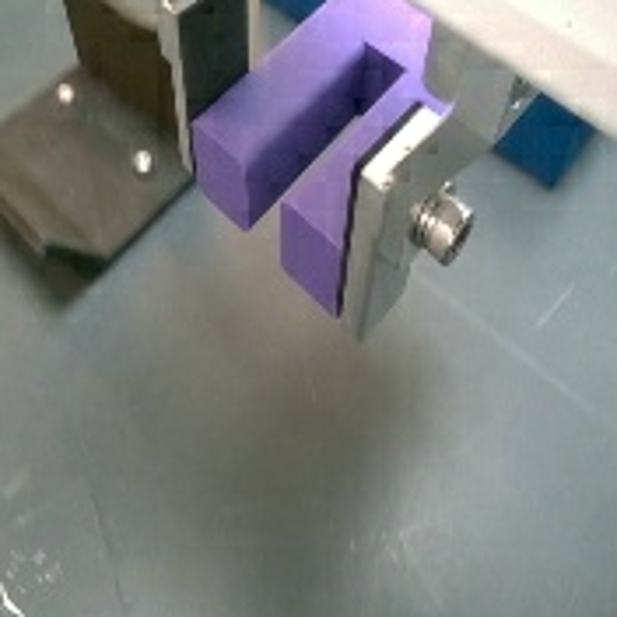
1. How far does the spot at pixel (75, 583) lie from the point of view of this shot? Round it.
It's roughly 21 cm from the lens.
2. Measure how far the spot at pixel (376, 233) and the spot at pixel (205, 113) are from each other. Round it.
roughly 6 cm
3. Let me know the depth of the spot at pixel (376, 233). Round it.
That's 11 cm.
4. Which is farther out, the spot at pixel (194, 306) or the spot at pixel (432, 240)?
That's the spot at pixel (194, 306).
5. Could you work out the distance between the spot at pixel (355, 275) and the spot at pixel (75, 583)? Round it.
Somewhere around 16 cm.
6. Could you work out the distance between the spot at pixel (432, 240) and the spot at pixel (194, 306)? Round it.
~18 cm
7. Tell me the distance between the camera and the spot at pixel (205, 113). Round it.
Estimated at 15 cm.
